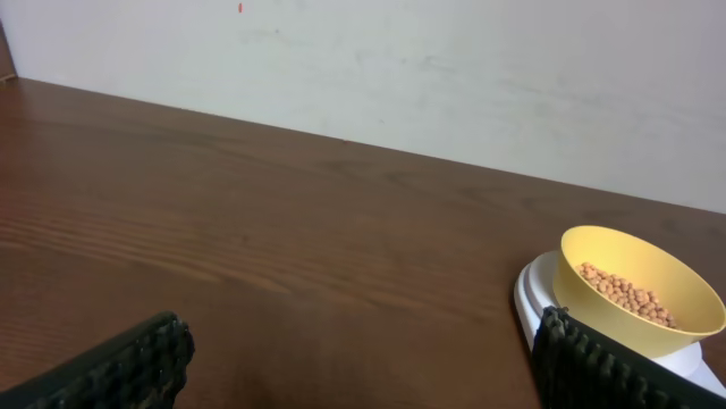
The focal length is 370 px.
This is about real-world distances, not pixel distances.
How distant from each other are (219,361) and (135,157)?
316 mm

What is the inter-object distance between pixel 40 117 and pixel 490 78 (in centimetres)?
63.2

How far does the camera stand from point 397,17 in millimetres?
518

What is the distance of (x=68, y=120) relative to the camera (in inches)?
19.47

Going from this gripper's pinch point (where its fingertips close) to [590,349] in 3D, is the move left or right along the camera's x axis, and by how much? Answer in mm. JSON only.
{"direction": "right", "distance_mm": 49}

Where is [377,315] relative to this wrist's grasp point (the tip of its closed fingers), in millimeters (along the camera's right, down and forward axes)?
(10, 59, 217)

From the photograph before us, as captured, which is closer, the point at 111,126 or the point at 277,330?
the point at 277,330

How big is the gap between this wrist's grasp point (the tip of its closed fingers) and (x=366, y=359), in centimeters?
19.7

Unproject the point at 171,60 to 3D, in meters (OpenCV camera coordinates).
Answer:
(-0.299, -0.223, 0.561)

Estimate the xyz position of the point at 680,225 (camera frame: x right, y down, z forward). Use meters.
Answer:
(0.491, 0.030, 0.571)

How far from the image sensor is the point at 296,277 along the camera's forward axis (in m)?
0.330

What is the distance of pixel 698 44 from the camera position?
1.712 feet

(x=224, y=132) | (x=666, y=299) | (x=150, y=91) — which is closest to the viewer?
(x=666, y=299)

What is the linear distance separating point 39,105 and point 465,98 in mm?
621

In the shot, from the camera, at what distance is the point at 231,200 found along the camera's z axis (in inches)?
16.17

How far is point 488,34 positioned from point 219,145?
41.2 cm

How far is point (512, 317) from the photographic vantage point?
1.106ft

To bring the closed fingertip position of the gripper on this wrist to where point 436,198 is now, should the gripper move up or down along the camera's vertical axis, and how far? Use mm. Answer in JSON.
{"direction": "up", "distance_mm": 44}

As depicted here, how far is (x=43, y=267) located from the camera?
0.289 meters

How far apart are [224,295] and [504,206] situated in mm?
381

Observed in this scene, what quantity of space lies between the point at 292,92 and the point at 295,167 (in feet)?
0.497

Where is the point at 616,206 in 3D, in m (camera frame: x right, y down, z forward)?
(0.399, 0.000, 0.584)

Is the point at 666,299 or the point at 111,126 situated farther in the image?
the point at 111,126

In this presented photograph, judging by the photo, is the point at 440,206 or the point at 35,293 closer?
the point at 35,293

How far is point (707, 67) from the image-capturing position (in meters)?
0.537

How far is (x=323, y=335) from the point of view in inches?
11.23

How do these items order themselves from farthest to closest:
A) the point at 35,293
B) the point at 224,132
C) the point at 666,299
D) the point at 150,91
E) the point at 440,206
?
the point at 150,91 → the point at 224,132 → the point at 440,206 → the point at 666,299 → the point at 35,293
